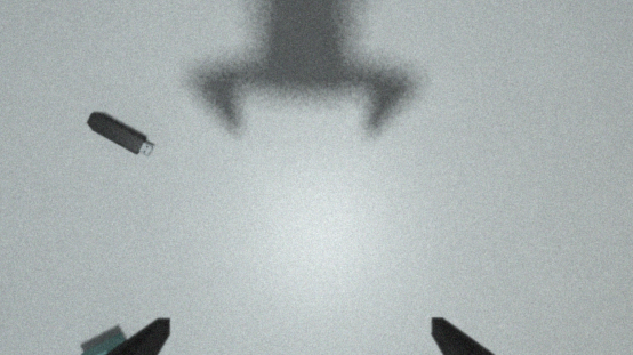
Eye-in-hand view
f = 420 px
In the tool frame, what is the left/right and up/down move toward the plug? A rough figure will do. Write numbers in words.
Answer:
left by twelve centimetres / up by five centimetres
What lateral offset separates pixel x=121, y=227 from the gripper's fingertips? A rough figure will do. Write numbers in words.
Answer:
left by twelve centimetres
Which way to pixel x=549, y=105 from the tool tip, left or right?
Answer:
right
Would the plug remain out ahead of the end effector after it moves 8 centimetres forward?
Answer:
yes
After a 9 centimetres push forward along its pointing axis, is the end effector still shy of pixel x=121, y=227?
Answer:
yes
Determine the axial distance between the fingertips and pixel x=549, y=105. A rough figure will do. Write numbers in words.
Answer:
fifteen centimetres
